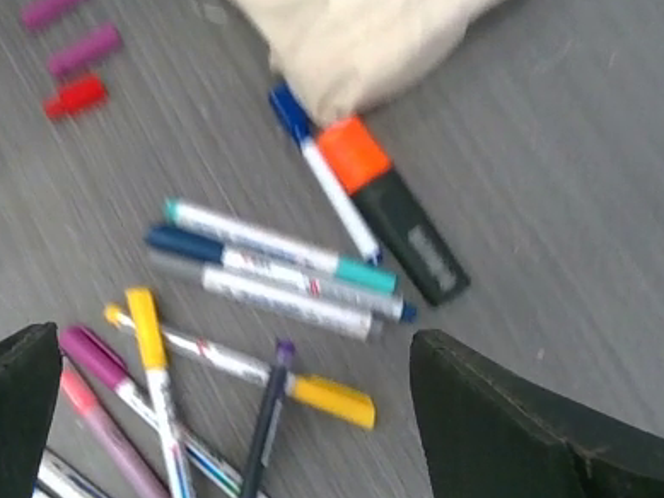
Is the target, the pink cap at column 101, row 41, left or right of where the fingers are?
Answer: My answer: left.
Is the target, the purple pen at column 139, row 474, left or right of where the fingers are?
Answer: My answer: left.
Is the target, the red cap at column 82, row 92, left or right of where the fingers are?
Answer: My answer: left.
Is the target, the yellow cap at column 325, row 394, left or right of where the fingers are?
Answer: My answer: right.
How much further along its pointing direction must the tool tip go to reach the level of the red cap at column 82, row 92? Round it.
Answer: Around 22 cm forward.
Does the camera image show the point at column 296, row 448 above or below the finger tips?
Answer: In the camera image, the point at column 296, row 448 is below the finger tips.
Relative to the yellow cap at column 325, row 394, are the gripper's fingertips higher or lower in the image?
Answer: In the image, the gripper's fingertips appear higher than the yellow cap at column 325, row 394.
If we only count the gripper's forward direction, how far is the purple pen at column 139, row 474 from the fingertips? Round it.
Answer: Something like 4 cm.
